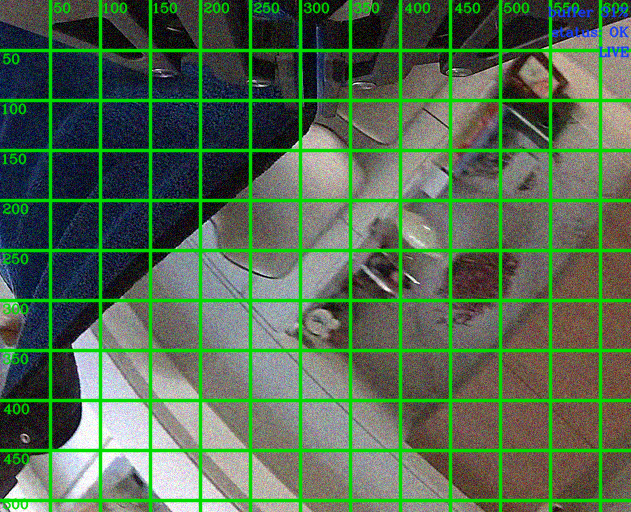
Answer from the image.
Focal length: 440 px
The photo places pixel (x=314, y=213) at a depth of 1.20 m.
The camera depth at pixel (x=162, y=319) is 1.52 m.
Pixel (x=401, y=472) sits 1.22 m from the camera.
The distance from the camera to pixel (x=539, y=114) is 1.27 m.
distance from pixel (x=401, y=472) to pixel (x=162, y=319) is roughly 0.96 m
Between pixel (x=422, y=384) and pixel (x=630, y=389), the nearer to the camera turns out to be pixel (x=630, y=389).
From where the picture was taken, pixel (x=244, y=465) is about 1.28 m away.
